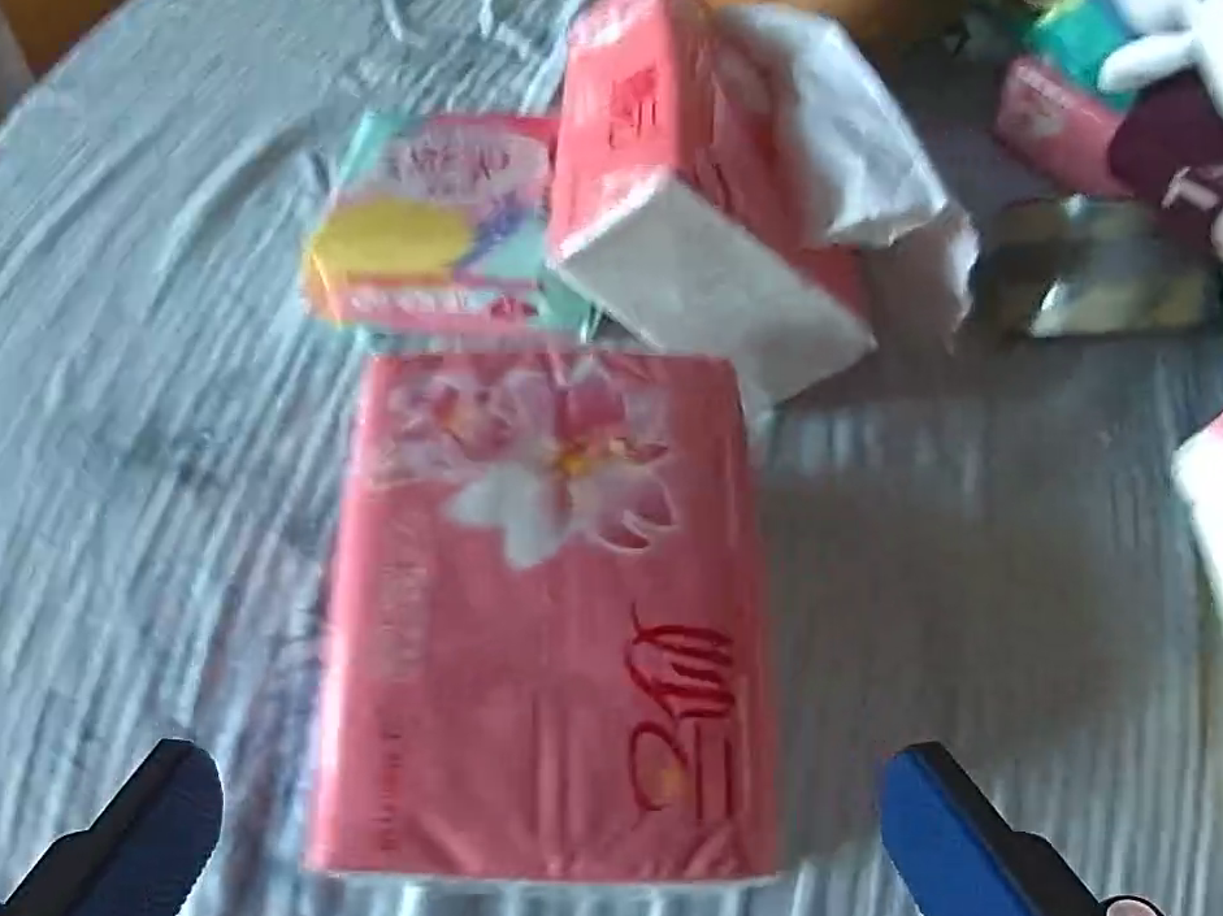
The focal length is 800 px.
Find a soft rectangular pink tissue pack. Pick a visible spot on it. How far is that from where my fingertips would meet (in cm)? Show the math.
Where the fingertips would meet: pixel (552, 721), depth ≈ 13.1 cm
Soft rectangular pink tissue pack: pixel (542, 667), depth ≈ 13.9 cm
Ahead = object depth - fingertip depth = 13.9 - 13.1 = 0.8 cm
Right of the fingertips ≈ -0.2 cm
Down from the fingertips ≈ -0.8 cm
Total distance = √(ahead² + right² + down²) = √(0.8² + (-0.2)² + (-0.8)²) = 1.1 cm
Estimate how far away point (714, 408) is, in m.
0.164
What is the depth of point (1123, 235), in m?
0.190
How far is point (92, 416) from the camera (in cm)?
24.0
